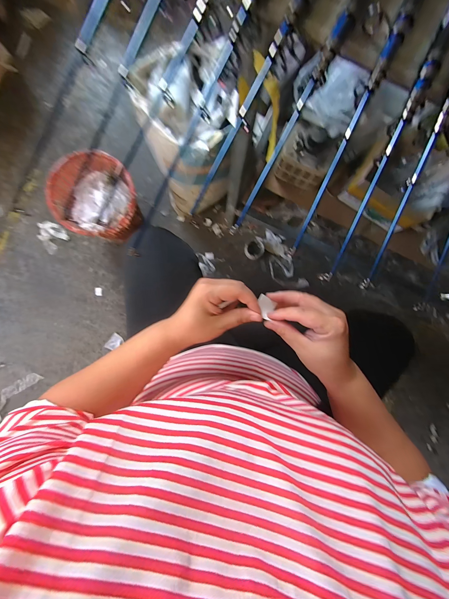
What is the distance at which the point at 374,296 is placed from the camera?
3.370 ft

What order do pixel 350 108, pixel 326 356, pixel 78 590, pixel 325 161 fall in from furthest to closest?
pixel 325 161 > pixel 350 108 > pixel 326 356 > pixel 78 590

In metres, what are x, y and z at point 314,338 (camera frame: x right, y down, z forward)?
(0.102, 0.044, 0.259)

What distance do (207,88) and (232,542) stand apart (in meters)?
0.941

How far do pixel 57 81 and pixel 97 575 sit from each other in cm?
161.2

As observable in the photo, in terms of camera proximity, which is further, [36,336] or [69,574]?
[36,336]

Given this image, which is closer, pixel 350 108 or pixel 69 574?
pixel 69 574

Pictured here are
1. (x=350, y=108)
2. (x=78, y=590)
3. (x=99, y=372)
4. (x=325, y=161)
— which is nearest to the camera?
(x=78, y=590)

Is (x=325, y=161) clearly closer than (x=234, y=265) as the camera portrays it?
Yes

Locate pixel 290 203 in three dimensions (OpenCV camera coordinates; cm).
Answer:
(28.9, -42.1, 99.4)

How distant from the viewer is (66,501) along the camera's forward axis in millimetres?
139

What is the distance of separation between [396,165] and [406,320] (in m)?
0.674

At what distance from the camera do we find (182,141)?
630mm

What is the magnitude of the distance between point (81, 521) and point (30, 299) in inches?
46.06

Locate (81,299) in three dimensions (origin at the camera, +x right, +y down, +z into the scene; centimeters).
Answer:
(-63.9, 0.1, 101.4)

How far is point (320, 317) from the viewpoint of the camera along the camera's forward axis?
24.6 cm

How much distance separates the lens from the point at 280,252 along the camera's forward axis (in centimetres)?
103.8

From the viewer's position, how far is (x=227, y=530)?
0.494ft

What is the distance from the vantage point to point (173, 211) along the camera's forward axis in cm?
102.5

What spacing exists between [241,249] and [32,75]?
1212 mm

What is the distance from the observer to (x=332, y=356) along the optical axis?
0.822 feet

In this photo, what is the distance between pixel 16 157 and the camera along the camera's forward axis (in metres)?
1.027

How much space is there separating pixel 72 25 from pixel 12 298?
128.8 cm
